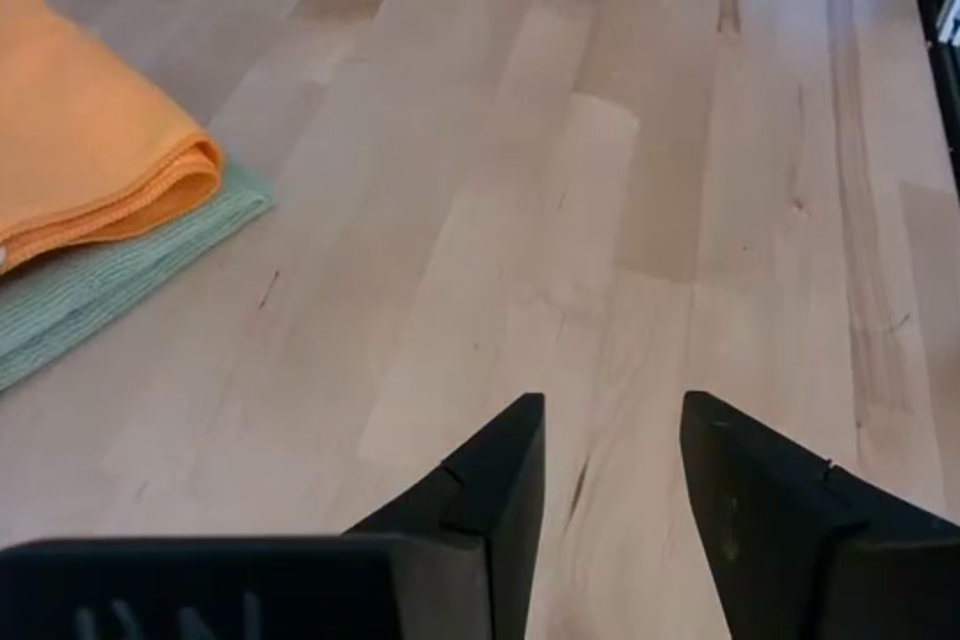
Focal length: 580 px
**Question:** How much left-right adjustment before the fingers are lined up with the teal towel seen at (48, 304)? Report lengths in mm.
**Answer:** Left by 215 millimeters

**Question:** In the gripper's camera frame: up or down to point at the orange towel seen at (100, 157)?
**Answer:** Up

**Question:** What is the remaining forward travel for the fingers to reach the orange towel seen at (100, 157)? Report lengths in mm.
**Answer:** 157 millimeters

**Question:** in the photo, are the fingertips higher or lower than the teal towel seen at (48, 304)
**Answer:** Lower

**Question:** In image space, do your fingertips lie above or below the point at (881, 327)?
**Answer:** Below

